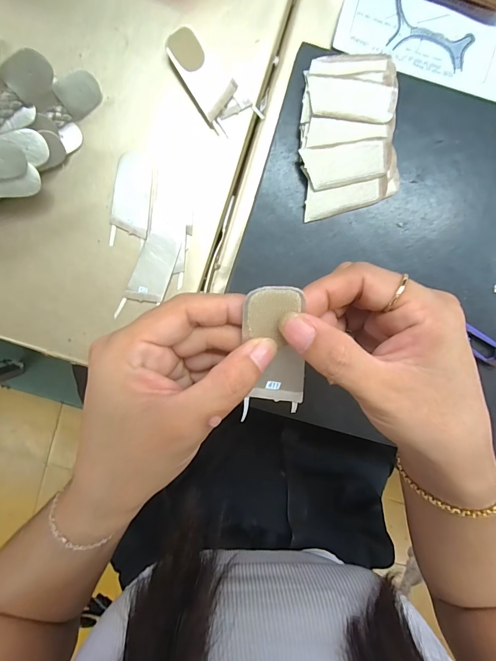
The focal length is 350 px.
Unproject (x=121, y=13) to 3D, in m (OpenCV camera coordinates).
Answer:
(-0.107, -0.269, 0.298)

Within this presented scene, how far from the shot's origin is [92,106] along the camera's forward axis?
299mm

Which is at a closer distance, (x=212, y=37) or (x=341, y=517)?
(x=212, y=37)

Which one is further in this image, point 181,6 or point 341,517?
point 341,517

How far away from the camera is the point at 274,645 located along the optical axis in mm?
189

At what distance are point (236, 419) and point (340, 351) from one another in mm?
286

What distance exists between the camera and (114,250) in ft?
1.030

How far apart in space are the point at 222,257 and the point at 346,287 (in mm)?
183

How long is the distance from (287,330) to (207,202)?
20.0 cm

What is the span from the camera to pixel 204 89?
0.964 ft

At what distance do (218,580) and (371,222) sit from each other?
287 mm

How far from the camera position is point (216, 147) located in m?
0.312

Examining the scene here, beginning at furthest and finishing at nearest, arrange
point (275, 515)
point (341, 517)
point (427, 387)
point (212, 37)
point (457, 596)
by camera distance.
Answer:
point (341, 517)
point (275, 515)
point (212, 37)
point (457, 596)
point (427, 387)

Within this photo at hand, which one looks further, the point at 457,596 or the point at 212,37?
the point at 212,37

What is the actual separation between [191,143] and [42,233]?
0.503 feet

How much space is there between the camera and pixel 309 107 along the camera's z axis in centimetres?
27.2

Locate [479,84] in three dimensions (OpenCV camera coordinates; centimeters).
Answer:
(20.2, -21.4, 30.7)

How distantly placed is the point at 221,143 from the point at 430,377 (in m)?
0.265

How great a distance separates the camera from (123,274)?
315 mm

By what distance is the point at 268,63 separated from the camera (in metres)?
0.305

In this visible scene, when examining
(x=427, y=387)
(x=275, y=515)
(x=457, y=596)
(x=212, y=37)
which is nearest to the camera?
(x=427, y=387)

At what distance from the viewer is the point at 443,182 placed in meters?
0.297

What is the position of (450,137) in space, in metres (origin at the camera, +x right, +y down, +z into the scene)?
(0.168, -0.160, 0.292)
